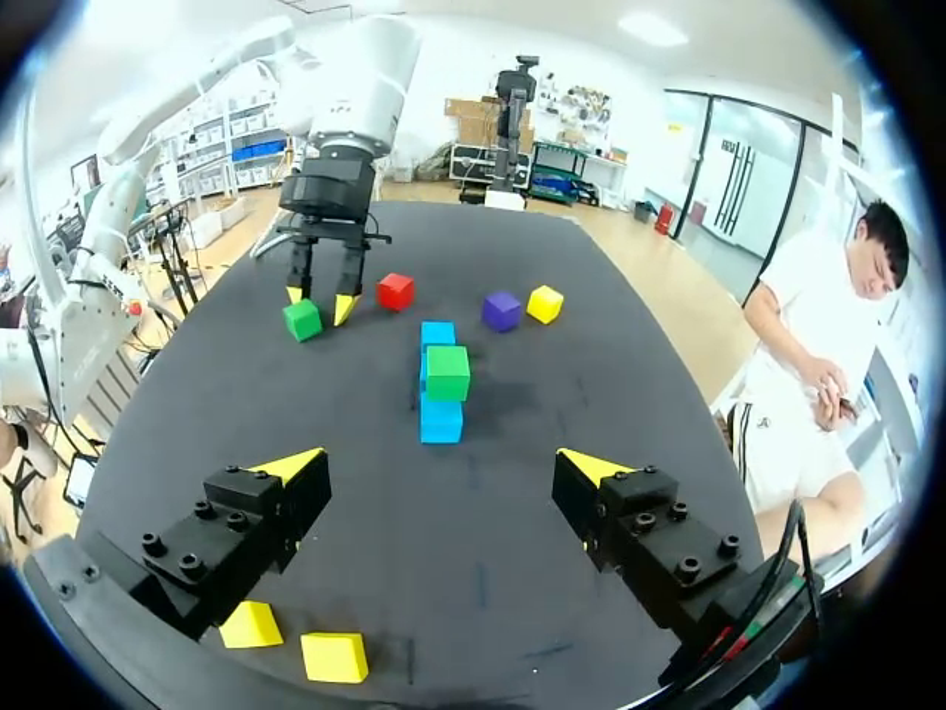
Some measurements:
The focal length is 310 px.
width of the purple cube at (500, 306) (cm) = 4.5
the green cube at (448, 363) breadth (cm) = 2.9
line length the green cube at (448, 363) to the yellow cube at (547, 302) (cm) = 18.4
depth at the purple cube at (500, 306) (cm) = 33.2
camera proximity the green cube at (448, 363) vs the yellow cube at (547, 302) = green cube
